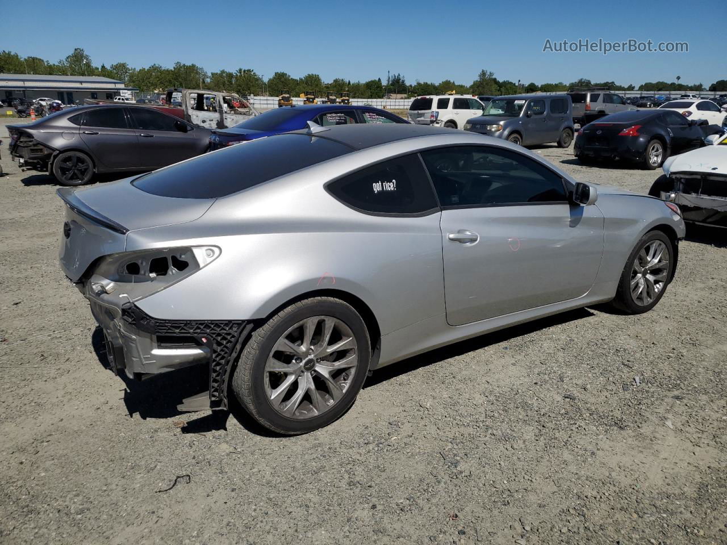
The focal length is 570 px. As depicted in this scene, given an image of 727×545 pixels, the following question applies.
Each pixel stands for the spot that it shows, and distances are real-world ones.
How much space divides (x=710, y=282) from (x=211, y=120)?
15232mm

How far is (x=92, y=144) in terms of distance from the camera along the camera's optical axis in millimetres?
11328

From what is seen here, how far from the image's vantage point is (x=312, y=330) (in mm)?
2965

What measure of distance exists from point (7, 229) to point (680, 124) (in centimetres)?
1515

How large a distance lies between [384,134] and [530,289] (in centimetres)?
144

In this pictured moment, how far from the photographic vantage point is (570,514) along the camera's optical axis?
257 cm

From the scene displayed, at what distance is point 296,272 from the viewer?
9.32 feet

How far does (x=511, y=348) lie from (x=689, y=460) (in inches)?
57.7

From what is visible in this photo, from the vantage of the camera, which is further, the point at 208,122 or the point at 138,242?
the point at 208,122

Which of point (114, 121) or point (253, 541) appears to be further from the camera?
point (114, 121)

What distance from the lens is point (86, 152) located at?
11289 millimetres

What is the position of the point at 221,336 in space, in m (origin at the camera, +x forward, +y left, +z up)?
(2.71, 0.67, -0.30)

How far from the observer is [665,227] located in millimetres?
4820

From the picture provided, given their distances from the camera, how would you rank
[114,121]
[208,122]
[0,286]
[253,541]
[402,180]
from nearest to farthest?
[253,541], [402,180], [0,286], [114,121], [208,122]

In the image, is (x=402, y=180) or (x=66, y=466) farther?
(x=402, y=180)

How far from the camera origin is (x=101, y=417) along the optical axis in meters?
3.24

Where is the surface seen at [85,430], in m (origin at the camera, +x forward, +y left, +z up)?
(3.12, 1.51, -0.86)

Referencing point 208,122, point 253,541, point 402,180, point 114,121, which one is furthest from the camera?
point 208,122

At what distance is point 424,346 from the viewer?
353cm

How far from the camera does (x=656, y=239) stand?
15.6ft

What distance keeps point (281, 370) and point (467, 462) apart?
3.47 feet

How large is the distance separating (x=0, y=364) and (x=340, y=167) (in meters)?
2.66

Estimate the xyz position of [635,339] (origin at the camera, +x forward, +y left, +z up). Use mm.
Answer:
(4422, -2105, -520)
